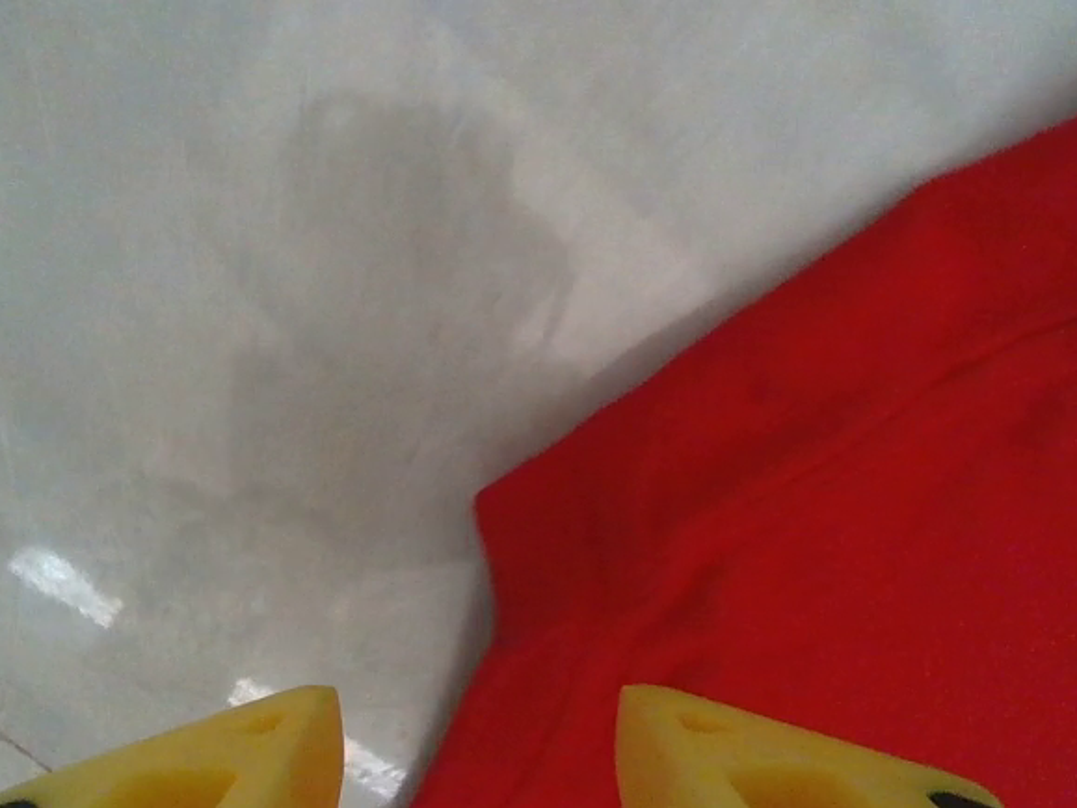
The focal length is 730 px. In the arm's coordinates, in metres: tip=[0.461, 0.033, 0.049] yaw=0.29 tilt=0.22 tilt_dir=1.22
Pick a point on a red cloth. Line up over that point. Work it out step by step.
Red cloth: at (815, 529)
Spot straight below the gripper: (456, 624)
Gap right in the image ~ 0.056 m
Gap up in the image ~ 0.014 m
Image right, in the arm's axes = (cos(yaw), sin(yaw)) = (cos(0.29), sin(0.29)) = (0.958, 0.286)
Image up, in the arm's axes = (-sin(yaw), cos(yaw)) = (-0.286, 0.958)
Move = gap right * image right + gap up * image up = 0.056 * (0.958, 0.286) + 0.014 * (-0.286, 0.958) = (0.050, 0.029) m
New position = tip + move = (0.461, 0.033) + (0.050, 0.029) = (0.511, 0.062) m
Distance to move = sqrt(0.050**2 + 0.029**2) = 0.058 m
Lined up to begin with (within 0.02 m)? 0.058 >= 0.02, so no
